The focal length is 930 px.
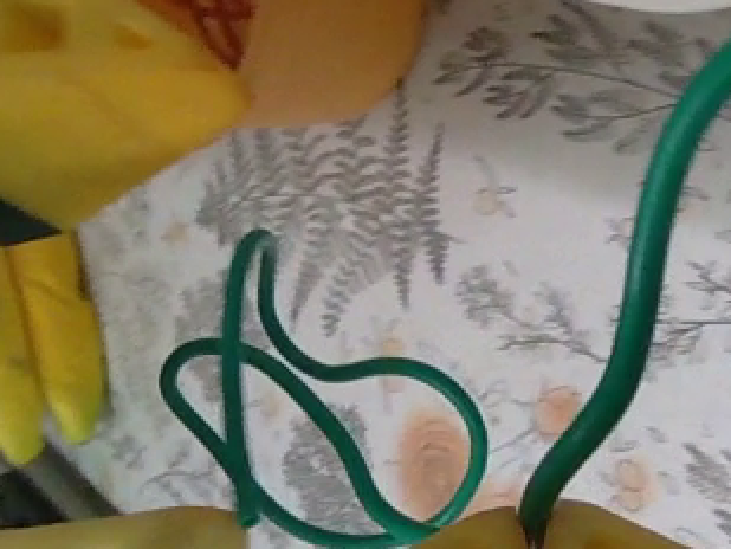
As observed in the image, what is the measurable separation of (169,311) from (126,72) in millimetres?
298

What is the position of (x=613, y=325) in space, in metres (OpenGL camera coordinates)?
(0.065, -0.013, -0.237)

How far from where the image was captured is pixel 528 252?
258mm

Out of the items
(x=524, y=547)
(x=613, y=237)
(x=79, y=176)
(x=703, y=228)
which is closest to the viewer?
(x=524, y=547)

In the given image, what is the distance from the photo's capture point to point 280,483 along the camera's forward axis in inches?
14.62

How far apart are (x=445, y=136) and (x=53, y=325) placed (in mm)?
271

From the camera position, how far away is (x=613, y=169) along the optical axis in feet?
0.762

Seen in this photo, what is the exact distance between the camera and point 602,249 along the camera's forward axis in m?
0.237

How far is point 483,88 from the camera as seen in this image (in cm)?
26.7

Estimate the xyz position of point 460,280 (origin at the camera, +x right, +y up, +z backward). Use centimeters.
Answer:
(2.9, -0.2, -28.2)

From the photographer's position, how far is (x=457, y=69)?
10.83 inches

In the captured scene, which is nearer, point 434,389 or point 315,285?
point 434,389

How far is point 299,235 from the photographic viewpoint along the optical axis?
348mm

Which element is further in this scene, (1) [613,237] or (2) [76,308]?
(2) [76,308]

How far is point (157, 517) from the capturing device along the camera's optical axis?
117 millimetres

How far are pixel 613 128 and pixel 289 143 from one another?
0.150m

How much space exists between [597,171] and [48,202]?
13.1cm
